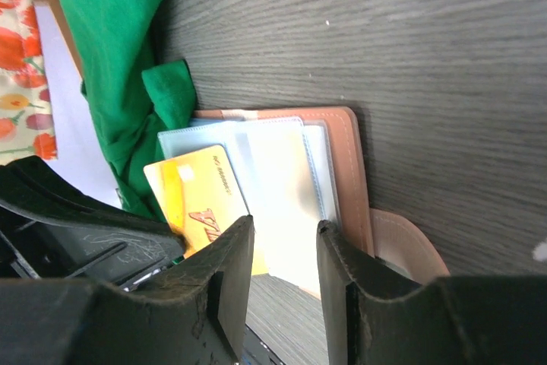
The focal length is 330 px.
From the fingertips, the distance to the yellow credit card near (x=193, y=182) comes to 0.073 m.
